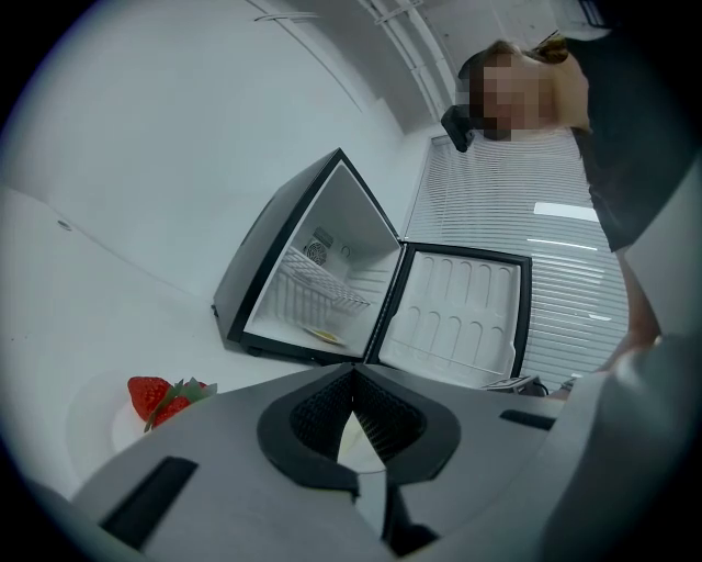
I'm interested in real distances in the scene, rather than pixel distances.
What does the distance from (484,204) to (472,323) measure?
0.572m

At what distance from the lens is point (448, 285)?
0.465 m

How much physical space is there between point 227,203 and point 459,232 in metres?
0.891

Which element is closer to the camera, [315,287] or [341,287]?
[341,287]

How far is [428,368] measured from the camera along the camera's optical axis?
400 mm

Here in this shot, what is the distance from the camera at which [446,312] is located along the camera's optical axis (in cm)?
43.6

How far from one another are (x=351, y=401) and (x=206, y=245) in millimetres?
599

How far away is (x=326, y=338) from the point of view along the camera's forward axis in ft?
1.471

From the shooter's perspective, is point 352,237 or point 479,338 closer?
point 479,338

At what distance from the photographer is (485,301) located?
1.281ft

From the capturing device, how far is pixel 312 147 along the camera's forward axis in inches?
25.30

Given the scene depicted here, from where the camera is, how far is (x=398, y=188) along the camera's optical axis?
36.18 inches

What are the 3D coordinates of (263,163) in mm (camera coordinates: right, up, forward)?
(-329, 457, 512)

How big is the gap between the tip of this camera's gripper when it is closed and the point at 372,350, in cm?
42.3

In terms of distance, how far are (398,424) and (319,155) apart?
929mm

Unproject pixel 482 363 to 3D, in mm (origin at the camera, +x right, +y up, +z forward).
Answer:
(341, -211, 336)

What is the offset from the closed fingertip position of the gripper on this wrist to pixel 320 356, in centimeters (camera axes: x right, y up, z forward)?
(-7.8, -12.5, 26.7)

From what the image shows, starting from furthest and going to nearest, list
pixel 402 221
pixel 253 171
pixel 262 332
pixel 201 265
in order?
pixel 402 221
pixel 253 171
pixel 201 265
pixel 262 332

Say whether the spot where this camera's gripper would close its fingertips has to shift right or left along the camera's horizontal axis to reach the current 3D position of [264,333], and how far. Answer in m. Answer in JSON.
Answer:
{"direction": "left", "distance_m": 0.161}

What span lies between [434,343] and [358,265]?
412 millimetres

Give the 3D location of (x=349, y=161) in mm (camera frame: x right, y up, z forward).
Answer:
(-1, 303, 364)

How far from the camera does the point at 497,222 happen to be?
52.6 cm

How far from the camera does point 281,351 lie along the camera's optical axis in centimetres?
29.8

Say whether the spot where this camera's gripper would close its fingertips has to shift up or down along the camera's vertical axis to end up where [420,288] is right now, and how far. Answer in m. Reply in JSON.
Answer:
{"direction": "up", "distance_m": 0.034}

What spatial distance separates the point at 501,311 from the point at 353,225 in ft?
1.732

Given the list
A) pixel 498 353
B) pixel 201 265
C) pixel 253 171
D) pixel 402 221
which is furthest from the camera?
pixel 402 221

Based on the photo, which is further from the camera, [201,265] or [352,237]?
[352,237]
